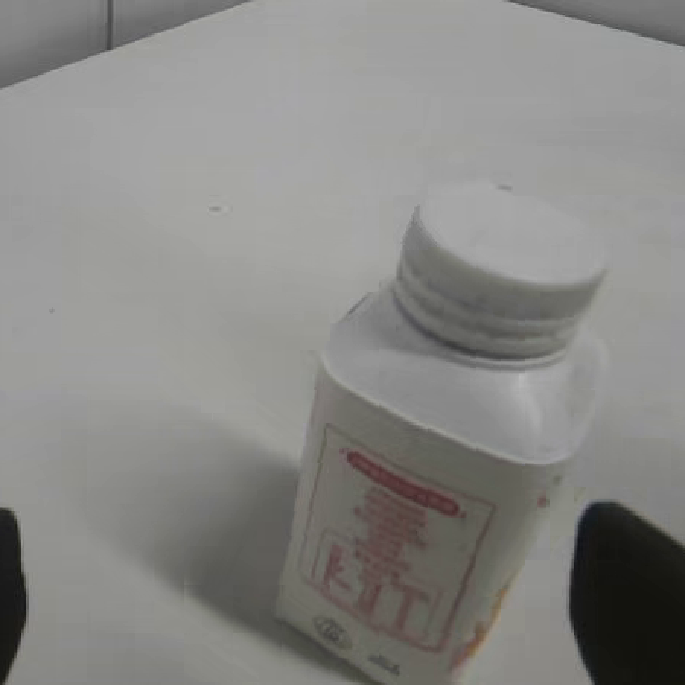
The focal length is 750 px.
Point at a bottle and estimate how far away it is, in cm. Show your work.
Location: (434, 533)
Edge pixels: (318, 370), (557, 495)
Apparent size = √((557 − 318)² + (495 − 370)²) = 270 px
Real size ≈ 5.9 cm
Distance = focal length × real size ÷ apparent size = 750 × 5.9 ÷ 270 = 16.4 cm
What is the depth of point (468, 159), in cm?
44.3
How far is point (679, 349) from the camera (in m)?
0.34
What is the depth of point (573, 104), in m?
0.53
